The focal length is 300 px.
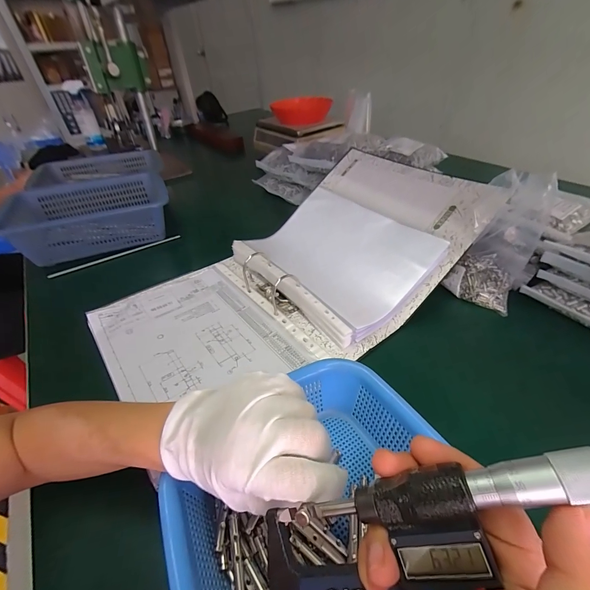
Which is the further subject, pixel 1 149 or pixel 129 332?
pixel 1 149

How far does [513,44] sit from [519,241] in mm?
1405

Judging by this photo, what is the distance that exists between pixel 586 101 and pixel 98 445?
6.734 ft

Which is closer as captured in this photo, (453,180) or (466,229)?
(466,229)

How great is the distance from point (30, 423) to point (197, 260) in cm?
43.7

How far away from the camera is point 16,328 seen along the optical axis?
0.739 m

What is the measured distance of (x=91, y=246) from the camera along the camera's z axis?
59.1 cm

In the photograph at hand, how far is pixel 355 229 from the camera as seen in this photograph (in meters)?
0.542

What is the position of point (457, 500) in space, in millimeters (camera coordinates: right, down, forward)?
(70, 88, 120)

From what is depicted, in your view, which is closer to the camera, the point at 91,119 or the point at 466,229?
the point at 466,229

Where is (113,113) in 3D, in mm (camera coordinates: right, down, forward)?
(-578, -581, 989)

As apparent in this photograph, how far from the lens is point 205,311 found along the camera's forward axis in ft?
1.545

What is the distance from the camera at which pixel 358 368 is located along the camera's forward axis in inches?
11.61

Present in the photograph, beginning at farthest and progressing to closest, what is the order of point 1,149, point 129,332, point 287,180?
point 1,149, point 287,180, point 129,332

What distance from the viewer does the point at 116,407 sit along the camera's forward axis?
259 mm

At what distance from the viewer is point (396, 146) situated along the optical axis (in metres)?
0.744

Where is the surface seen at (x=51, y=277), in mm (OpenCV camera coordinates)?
(-445, -32, 557)

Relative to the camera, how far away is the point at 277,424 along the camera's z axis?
0.176 meters

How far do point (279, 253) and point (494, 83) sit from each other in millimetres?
1592

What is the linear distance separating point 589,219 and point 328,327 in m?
0.429

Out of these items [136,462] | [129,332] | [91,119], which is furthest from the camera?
[91,119]

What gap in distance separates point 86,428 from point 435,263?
45.7 centimetres

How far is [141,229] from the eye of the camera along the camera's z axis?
0.609 metres
